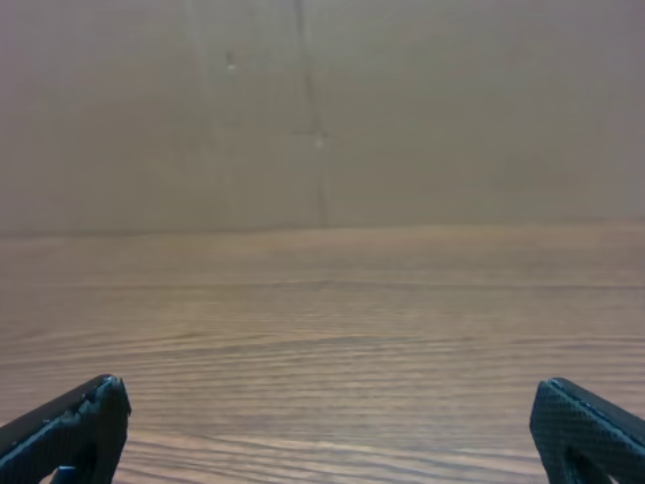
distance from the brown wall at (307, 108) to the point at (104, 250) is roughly 37.1 centimeters
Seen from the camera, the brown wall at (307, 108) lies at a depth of 57.3 centimeters.
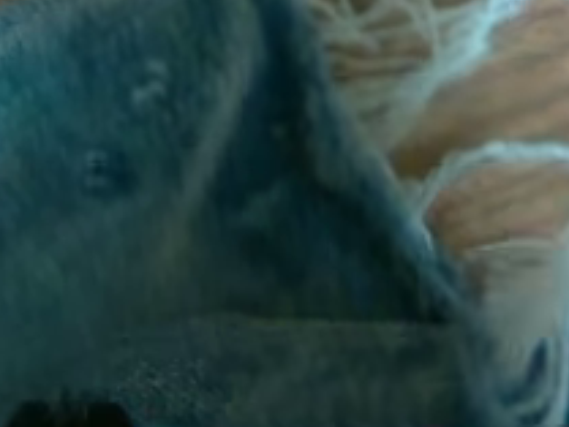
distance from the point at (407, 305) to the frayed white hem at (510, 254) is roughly 1.3 centimeters
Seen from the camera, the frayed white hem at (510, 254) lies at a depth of 11.2 centimeters.
